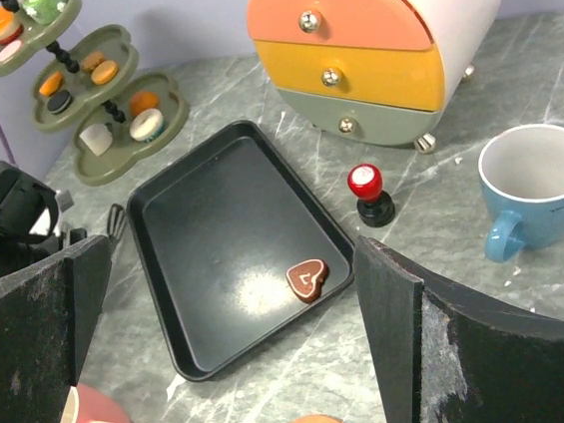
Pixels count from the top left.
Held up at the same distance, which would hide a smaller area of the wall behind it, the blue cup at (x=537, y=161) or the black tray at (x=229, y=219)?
the blue cup

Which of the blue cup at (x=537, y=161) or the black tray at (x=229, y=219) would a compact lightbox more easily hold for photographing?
the blue cup

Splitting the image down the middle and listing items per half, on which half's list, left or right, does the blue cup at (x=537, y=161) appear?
right

